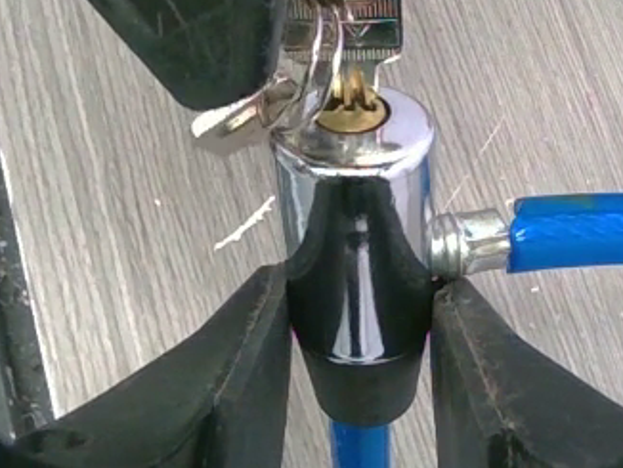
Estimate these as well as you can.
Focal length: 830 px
**Question:** Can you tell how far the lock cylinder at (352, 163) is from the camera?
**Answer:** 114 mm

**Question:** How wide is the lock cylinder at (352, 163), for grasping purposes?
**Answer:** 21 mm

